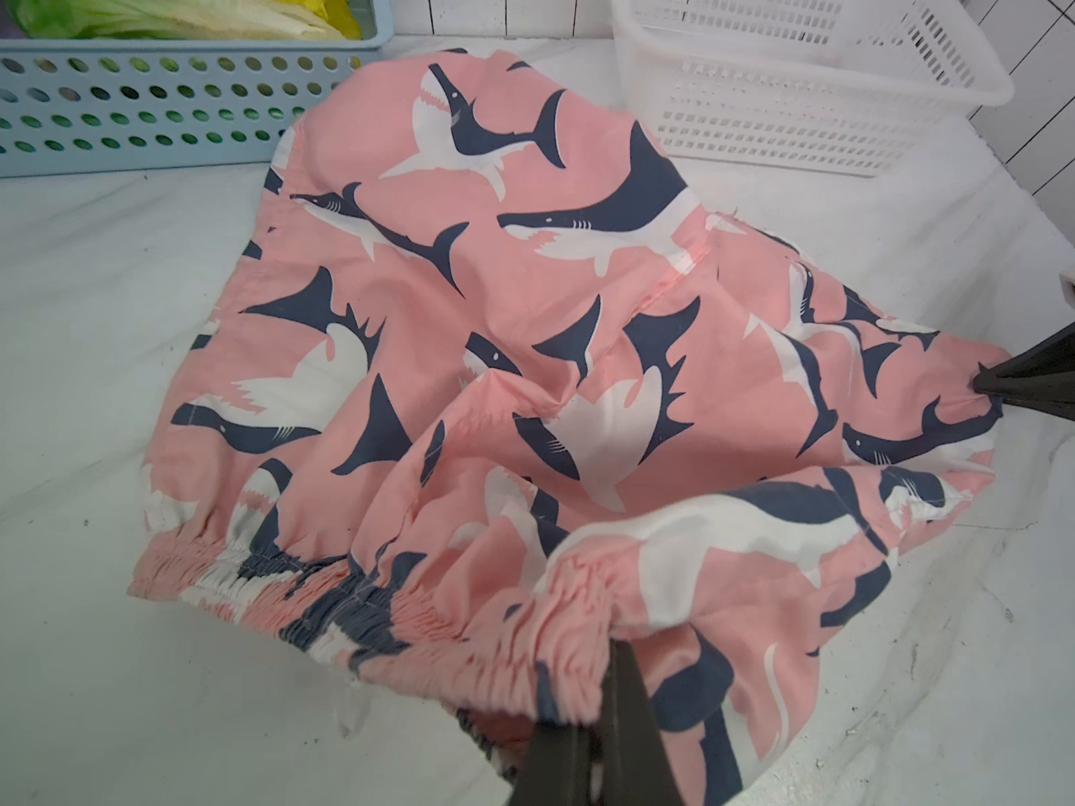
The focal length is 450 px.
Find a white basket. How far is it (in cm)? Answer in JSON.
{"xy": [813, 99], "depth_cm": 37.3}
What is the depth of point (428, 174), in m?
0.249
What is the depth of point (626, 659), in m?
0.085
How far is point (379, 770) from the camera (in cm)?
20.9
